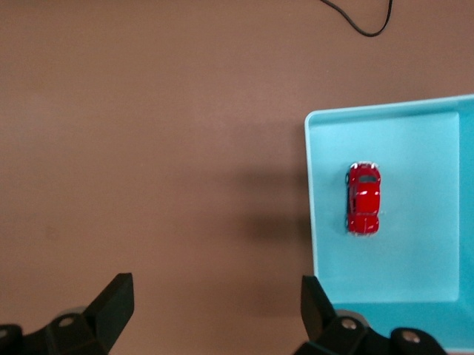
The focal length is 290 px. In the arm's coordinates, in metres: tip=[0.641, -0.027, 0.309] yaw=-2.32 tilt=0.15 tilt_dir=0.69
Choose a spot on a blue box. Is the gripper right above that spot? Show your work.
Blue box: at (404, 276)
Spot straight below the gripper: (258, 197)
Gap right in the image: about 0.230 m
Gap up in the image: about -0.128 m
Image right, in the arm's axes = (cos(yaw), sin(yaw)) = (cos(-2.32), sin(-2.32)) = (-0.681, -0.732)
Image up, in the arm's axes = (-sin(yaw), cos(yaw)) = (0.732, -0.681)
Move = gap right * image right + gap up * image up = 0.230 * (-0.681, -0.732) + (-0.128) * (0.732, -0.681) = (-0.250, -0.081) m
Goal = tip + move = (0.641, -0.027) + (-0.250, -0.081) = (0.391, -0.108) m
Distance to move = sqrt((-0.250)^2 + (-0.081)^2) = 0.263 m
Lined up (within 0.02 m)? 0.263 >= 0.02, so no
